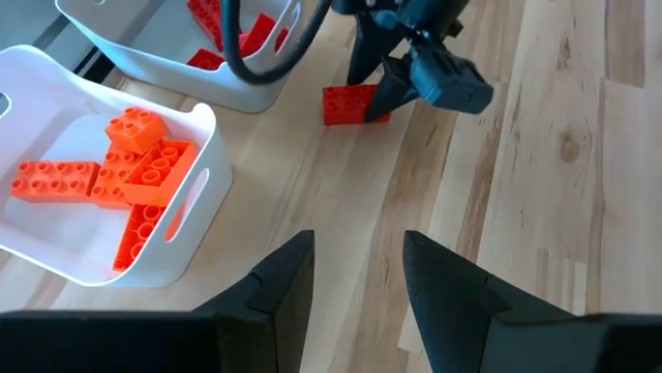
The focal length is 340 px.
more remote of the small orange-red studded plastic brick near [137, 130] and the red block near [345, 98]: the red block
width of the red block near [345, 98]: 0.041m
the small orange-red studded plastic brick near [137, 130] width across: 0.043m
estimated 3D distance, the small orange-red studded plastic brick near [137, 130] to the red block near [345, 98]: 0.180m
